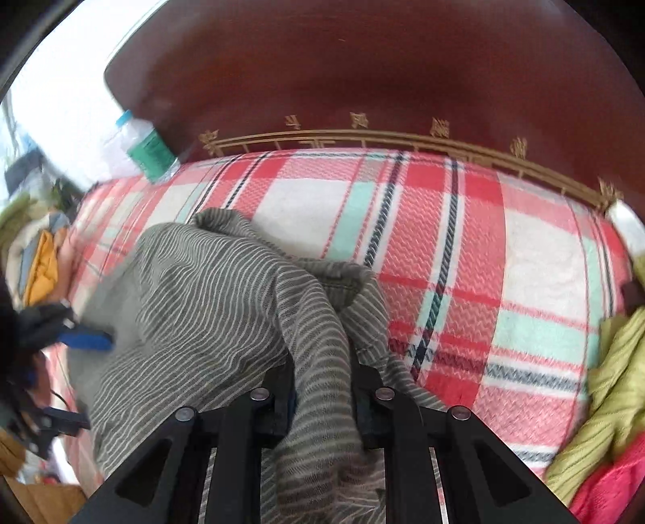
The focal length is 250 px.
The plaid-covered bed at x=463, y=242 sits 0.157 m from the camera.
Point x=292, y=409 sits 0.078 m from the camera.
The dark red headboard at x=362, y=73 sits 0.143 m from the camera.
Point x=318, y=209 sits 0.200 m from the camera.
